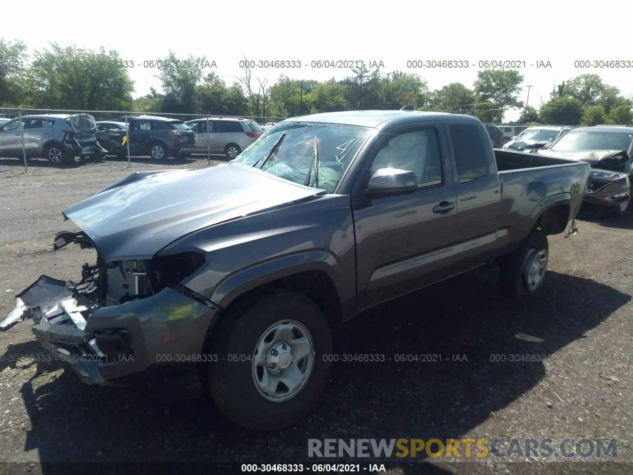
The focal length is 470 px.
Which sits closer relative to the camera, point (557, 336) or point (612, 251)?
point (557, 336)

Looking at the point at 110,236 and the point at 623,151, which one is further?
the point at 623,151

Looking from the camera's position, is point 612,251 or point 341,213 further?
point 612,251

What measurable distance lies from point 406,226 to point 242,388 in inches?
68.0

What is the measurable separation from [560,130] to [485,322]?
531 inches

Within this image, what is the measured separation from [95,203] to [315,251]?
1.80 metres

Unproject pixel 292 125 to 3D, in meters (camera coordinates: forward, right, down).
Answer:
(4.37, -0.22, -1.05)

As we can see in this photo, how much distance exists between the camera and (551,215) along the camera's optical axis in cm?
548

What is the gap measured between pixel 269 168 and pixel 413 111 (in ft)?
5.22

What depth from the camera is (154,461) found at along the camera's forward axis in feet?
8.84

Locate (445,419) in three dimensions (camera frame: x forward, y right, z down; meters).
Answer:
(3.15, 0.87, 1.22)

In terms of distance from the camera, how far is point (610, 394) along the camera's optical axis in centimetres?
349

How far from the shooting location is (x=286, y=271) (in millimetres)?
2895

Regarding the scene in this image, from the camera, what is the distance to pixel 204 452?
279cm

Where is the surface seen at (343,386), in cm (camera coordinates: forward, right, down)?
(350, 20, 112)

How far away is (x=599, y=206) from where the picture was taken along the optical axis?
949 cm

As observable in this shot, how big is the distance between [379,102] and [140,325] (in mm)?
37279

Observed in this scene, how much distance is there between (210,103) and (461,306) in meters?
44.3

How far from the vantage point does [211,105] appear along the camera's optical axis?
4544cm

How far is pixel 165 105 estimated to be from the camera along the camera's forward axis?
44406 millimetres

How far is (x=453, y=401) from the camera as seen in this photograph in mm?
3346

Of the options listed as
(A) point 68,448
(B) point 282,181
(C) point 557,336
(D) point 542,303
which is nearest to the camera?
(A) point 68,448

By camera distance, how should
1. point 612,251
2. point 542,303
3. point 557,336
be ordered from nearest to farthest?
point 557,336, point 542,303, point 612,251
